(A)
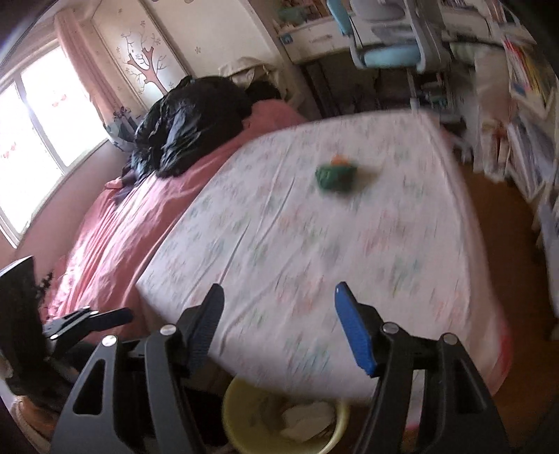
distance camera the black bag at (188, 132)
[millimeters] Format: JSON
{"answer_mm": 610}

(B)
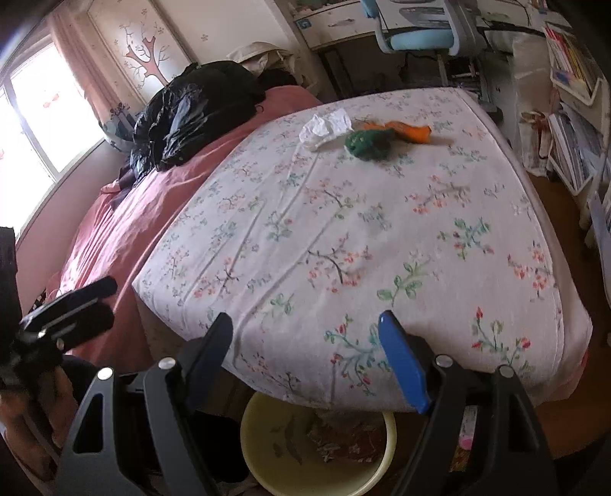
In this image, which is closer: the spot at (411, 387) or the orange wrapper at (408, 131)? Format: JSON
{"answer": "spot at (411, 387)"}

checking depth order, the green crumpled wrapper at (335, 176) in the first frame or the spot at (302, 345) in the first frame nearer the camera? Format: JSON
{"answer": "spot at (302, 345) in the first frame"}

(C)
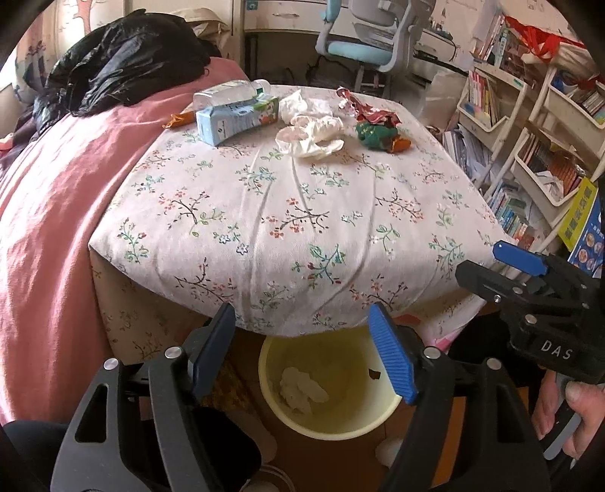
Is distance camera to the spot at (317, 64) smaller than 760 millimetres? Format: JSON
{"answer": false}

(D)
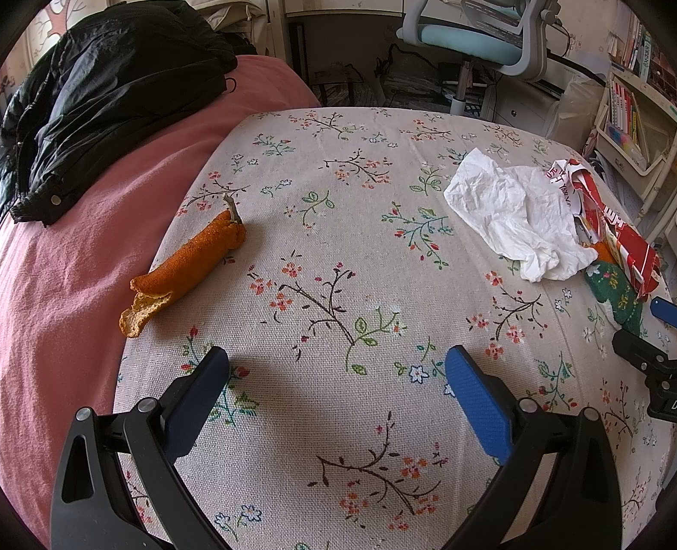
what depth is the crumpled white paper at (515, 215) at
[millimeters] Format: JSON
{"answer_mm": 152}

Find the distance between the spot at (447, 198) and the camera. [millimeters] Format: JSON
{"answer_mm": 166}

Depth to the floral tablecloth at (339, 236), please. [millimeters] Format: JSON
{"answer_mm": 153}

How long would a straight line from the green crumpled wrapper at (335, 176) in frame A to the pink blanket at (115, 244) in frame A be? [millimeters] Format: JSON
{"answer_mm": 521}

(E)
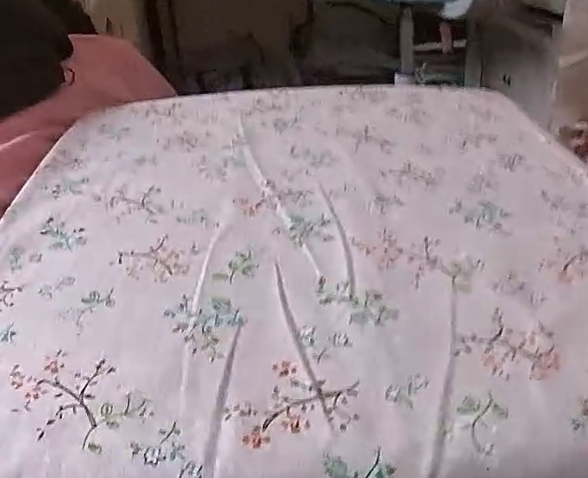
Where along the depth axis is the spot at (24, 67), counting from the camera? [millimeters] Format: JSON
{"answer_mm": 565}

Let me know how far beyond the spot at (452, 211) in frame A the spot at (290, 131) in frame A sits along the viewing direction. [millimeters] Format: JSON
{"answer_mm": 336}

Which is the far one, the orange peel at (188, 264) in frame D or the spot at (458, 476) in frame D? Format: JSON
{"answer": "orange peel at (188, 264) in frame D"}

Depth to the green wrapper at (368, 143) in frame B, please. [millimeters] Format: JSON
{"answer_mm": 226}

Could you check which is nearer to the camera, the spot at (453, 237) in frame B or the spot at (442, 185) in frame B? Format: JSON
{"answer": "spot at (453, 237) in frame B"}

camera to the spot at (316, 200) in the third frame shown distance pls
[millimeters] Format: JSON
{"answer_mm": 223}

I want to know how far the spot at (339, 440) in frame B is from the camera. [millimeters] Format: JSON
{"answer_mm": 367}

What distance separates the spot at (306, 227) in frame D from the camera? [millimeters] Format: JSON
{"answer_mm": 157}

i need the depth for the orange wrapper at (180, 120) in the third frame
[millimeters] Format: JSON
{"answer_mm": 294}

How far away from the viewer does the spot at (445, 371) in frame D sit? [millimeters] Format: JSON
{"answer_mm": 107}

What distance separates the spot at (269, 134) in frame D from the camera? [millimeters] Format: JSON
{"answer_mm": 226}

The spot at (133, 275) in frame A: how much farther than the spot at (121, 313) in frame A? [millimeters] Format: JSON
{"answer_mm": 196}

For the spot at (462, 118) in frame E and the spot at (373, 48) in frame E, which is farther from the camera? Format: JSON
{"answer": "spot at (373, 48) in frame E"}

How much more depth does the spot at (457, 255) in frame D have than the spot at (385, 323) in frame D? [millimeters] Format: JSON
{"answer_mm": 23}

